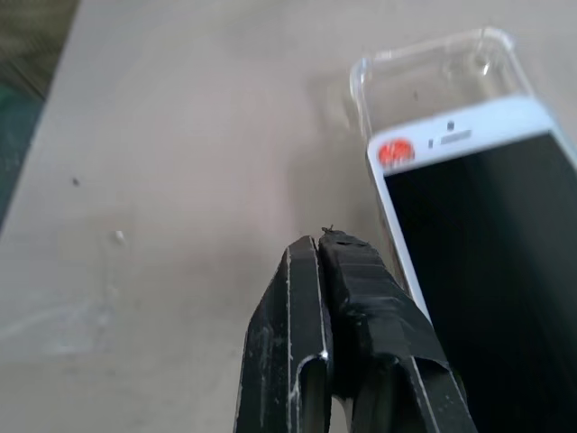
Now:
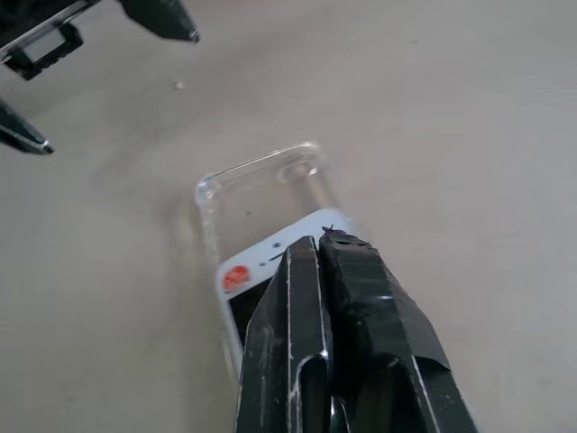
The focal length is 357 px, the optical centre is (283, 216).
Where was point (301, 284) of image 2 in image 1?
on the gripper
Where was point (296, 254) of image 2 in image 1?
on the gripper
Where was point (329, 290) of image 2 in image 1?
on the gripper
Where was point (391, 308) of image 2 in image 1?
on the gripper
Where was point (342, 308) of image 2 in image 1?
on the gripper
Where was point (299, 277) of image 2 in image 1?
on the gripper
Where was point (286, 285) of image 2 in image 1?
on the gripper
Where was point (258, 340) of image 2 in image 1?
on the gripper
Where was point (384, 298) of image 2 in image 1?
on the gripper
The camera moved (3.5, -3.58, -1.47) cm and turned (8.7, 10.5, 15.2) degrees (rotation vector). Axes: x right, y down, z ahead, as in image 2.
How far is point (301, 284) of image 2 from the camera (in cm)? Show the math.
Same point in image 1: it moves with the camera, so can't triangulate
Depth ≈ 6.9 cm
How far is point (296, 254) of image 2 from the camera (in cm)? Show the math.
Same point in image 1: it moves with the camera, so can't triangulate
Depth ≈ 7.9 cm
